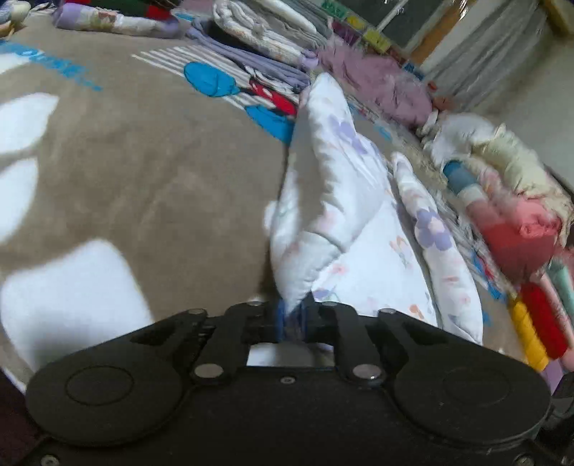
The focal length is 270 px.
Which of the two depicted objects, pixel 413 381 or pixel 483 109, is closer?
pixel 413 381

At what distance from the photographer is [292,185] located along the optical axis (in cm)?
19.3

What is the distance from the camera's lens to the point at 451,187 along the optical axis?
92.3 cm

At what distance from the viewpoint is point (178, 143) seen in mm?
174

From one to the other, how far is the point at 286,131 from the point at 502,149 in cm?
98.2

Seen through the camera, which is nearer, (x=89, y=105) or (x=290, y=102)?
(x=89, y=105)

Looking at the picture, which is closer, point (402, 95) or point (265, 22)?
point (265, 22)

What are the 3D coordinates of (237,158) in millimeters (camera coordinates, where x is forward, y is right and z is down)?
(203, -41, -57)

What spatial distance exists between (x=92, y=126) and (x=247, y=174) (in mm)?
123

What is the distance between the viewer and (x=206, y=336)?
3.20 inches

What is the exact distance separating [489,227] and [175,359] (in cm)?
91.9

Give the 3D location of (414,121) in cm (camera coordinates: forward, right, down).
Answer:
(132.5, 72.4, -63.1)

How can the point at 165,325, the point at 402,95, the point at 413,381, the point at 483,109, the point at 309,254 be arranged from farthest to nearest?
1. the point at 483,109
2. the point at 402,95
3. the point at 309,254
4. the point at 165,325
5. the point at 413,381

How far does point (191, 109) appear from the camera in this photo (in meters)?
0.212

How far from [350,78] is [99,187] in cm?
146.1

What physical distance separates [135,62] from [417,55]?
1.932 metres

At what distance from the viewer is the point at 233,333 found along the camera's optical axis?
79mm

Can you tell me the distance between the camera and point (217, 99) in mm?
253

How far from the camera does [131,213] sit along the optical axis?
0.121 metres

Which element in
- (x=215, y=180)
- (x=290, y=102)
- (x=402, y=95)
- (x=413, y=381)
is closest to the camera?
(x=413, y=381)

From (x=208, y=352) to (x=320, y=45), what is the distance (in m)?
0.581

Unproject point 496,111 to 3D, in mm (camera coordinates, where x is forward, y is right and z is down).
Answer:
(1470, 1634, -944)

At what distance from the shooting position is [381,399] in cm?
5.0
